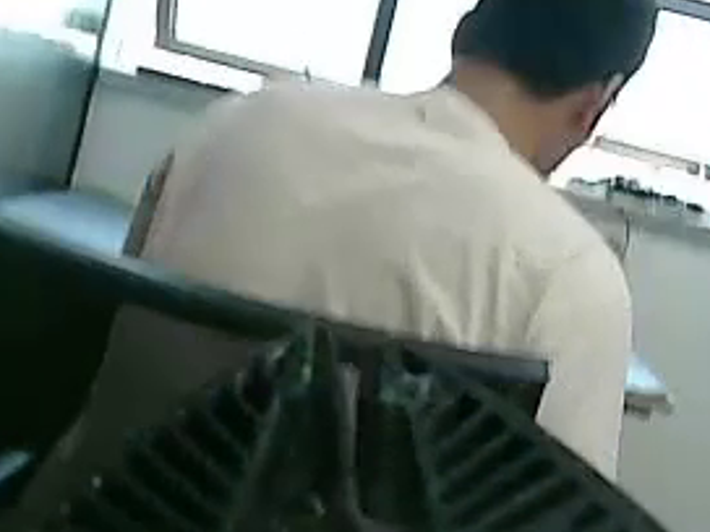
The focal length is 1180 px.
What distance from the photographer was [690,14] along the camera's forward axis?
7.318 feet

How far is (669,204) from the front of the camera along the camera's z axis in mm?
2275

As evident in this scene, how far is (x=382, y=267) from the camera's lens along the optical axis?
93.3 cm

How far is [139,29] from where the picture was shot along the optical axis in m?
2.363

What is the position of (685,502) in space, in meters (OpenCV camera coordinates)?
(0.622, 0.442, 2.288)

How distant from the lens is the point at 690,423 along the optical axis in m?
2.273

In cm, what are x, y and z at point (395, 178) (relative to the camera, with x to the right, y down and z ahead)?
(3.3, -7.1, 95.6)

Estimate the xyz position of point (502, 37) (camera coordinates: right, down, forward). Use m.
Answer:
(0.137, -0.212, 1.085)

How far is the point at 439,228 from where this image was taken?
36.89 inches

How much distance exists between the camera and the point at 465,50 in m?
1.108

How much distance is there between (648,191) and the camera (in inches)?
89.68

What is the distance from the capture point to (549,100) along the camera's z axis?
3.578ft
